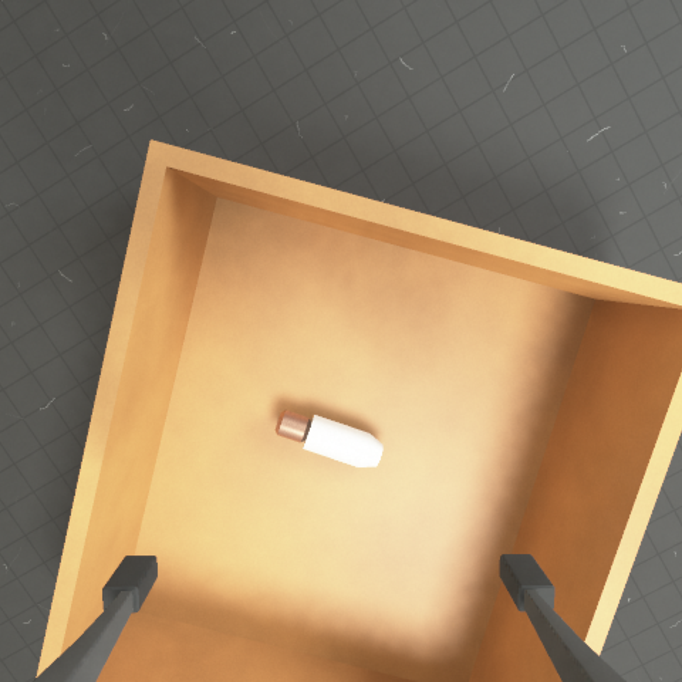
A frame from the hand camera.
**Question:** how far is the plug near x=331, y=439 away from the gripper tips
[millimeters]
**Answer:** 81

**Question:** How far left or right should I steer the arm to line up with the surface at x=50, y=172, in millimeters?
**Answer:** 120 to the left

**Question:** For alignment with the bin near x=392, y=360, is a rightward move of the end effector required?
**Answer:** yes

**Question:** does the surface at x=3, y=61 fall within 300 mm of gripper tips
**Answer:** yes

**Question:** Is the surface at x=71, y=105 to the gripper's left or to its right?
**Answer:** left

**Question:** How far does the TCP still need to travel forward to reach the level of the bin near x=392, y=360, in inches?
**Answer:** 3.8

